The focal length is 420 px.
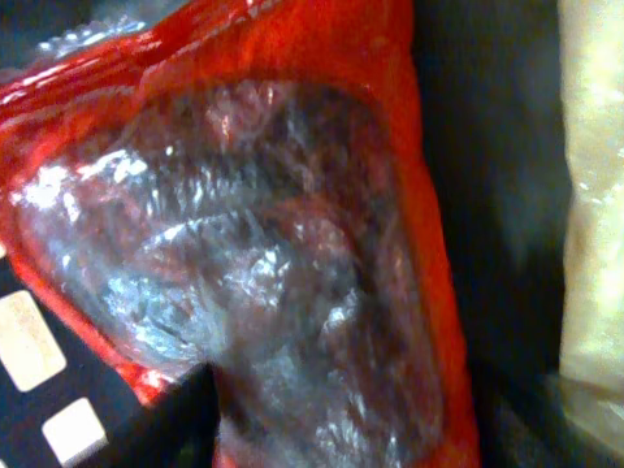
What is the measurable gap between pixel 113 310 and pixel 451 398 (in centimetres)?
6.9

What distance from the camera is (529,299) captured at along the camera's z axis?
3.46 inches

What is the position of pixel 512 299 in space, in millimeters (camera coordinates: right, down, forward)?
(44, 15, 89)

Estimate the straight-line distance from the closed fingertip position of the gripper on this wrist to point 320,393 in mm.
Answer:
22

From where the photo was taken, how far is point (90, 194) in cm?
8.8

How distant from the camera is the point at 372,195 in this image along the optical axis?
0.077 metres

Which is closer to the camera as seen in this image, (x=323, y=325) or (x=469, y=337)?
(x=323, y=325)

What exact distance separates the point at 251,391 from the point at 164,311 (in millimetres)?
23

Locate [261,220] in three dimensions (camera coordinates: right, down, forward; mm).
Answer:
(-9, -2, 76)

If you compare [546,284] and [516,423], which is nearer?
[516,423]

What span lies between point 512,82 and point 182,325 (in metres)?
0.077

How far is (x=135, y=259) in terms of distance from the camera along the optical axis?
0.283 feet

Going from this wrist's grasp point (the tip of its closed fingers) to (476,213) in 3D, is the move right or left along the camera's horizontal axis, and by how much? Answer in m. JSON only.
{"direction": "right", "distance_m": 0.027}

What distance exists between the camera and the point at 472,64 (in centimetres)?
7.9

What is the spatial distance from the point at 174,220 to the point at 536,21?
0.246ft

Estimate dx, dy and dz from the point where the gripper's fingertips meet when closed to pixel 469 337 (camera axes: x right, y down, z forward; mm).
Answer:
(29, -10, 1)

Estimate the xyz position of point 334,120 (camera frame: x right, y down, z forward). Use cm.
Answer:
(0.4, -2.1, 7.7)

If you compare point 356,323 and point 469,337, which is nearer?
point 356,323

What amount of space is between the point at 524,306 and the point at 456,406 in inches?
1.16

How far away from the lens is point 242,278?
0.076 metres

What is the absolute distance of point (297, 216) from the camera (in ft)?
0.246

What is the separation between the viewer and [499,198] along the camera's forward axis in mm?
84

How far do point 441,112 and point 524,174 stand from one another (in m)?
0.021

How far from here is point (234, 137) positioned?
0.255 ft
